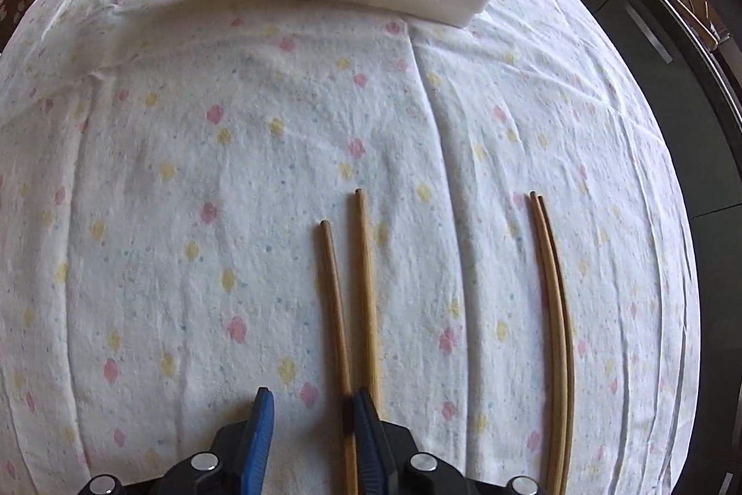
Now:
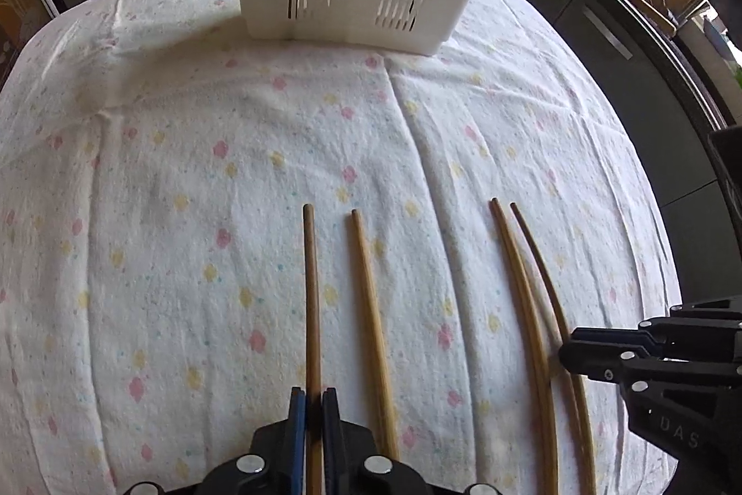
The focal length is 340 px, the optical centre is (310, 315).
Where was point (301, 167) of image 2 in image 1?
[302, 137]
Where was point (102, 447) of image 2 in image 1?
[76, 427]
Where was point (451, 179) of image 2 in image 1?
[473, 163]
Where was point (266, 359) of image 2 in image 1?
[245, 349]
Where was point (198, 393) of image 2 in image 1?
[172, 381]
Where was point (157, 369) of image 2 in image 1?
[131, 352]
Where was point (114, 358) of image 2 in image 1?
[89, 337]
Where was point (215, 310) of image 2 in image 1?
[195, 292]
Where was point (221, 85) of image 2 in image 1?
[223, 44]
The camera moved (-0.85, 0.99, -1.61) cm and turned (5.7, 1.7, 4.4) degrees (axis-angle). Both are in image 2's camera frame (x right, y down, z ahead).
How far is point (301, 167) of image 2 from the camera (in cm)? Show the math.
Match in image 1: (302, 137)
Lens distortion: too large to triangulate
Estimated depth ≈ 15.5 cm
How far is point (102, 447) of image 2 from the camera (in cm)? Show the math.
Match in image 1: (76, 427)
Lens distortion: too large to triangulate
Estimated depth ≈ 13.2 cm
